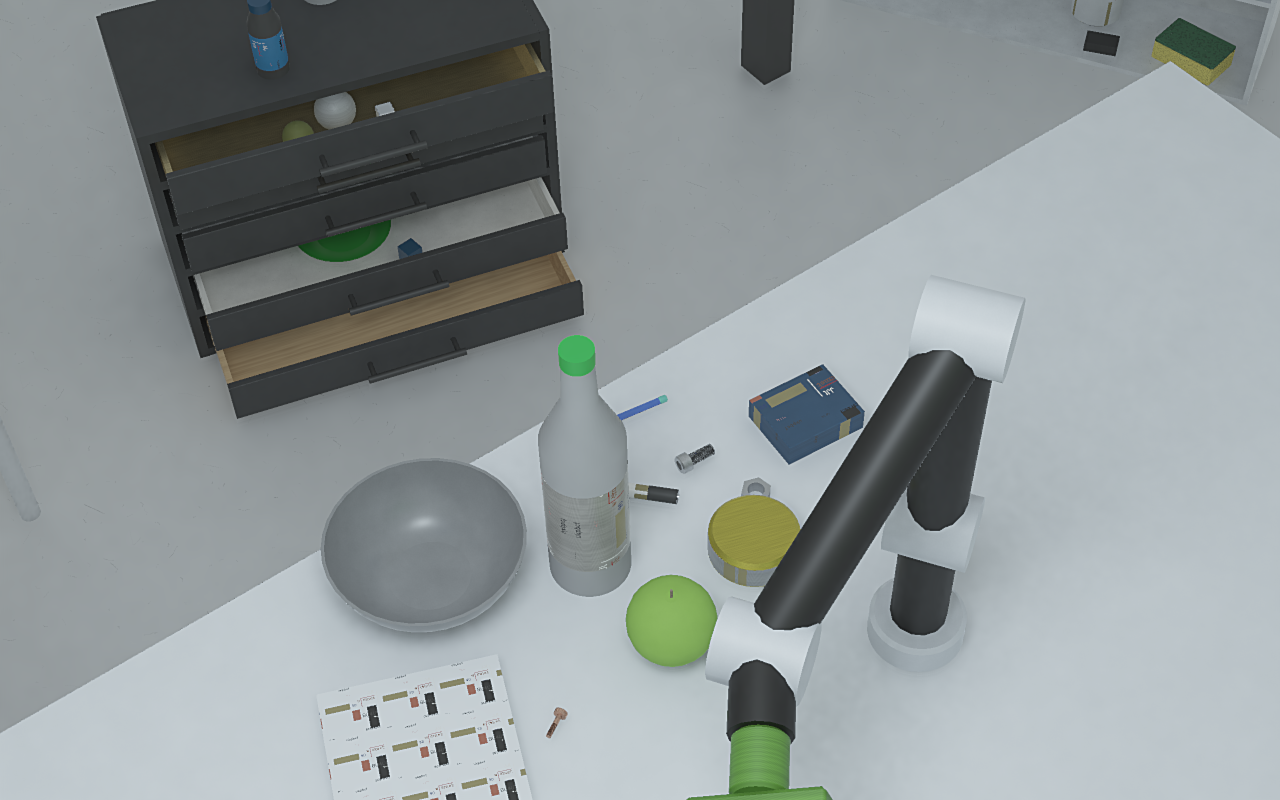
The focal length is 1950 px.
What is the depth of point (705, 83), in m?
3.258
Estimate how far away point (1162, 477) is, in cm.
185.5
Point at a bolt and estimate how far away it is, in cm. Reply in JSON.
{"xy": [693, 458], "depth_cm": 186.3}
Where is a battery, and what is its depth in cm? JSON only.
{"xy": [653, 493], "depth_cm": 183.8}
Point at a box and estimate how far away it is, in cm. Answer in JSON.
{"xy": [806, 414], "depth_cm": 187.8}
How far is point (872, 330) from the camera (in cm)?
198.1
